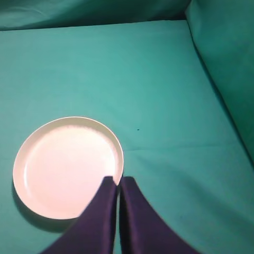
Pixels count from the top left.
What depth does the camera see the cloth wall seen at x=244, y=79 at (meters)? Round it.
0.44
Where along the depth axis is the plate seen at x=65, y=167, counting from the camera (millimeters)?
465
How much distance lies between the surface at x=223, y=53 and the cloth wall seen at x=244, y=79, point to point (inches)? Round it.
3
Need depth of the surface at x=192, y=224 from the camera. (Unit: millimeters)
419
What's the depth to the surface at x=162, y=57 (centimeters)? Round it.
59
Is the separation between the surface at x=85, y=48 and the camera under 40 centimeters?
no
